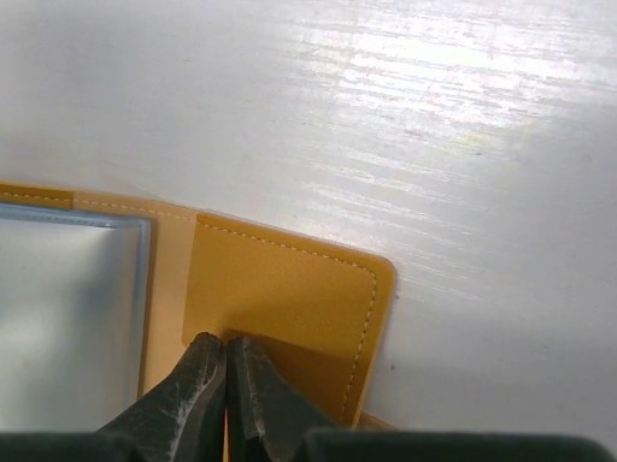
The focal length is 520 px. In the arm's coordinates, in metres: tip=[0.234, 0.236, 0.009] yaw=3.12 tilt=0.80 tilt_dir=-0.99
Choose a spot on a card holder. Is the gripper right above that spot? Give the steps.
Card holder: pixel (25, 273)
Spot straight below the gripper: (242, 342)
Error right in the image ≈ -0.060 m
Error up in the image ≈ 0.019 m
Image right, in the arm's axes = (cos(yaw), sin(yaw)) = (cos(3.12), sin(3.12)) = (-1.000, 0.022)
Image up, in the arm's axes = (-sin(yaw), cos(yaw)) = (-0.022, -1.000)
Move = error right × image right + error up × image up = -0.060 × (-1.000, 0.022) + 0.019 × (-0.022, -1.000) = (0.060, -0.020) m
New position = tip + move = (0.234, 0.236) + (0.060, -0.020) = (0.294, 0.216) m
Distance to move = √(0.060² + (-0.020)²) = 0.063 m
Lined up (within 0.02 m)? 0.063 ≥ 0.02, so no
